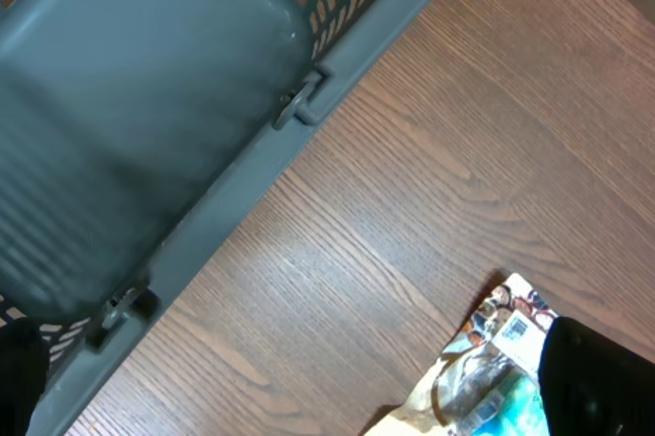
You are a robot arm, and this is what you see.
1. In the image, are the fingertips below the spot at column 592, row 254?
Yes.
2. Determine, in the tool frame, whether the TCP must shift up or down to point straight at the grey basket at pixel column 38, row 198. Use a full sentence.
To aim directly at the grey basket at pixel column 38, row 198, the end effector must shift, in its own frame, down.
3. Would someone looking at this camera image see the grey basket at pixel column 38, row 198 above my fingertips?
Yes.
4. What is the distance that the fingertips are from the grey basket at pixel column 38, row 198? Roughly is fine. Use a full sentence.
The gap from the gripper tips to the grey basket at pixel column 38, row 198 is around 0.36 m.
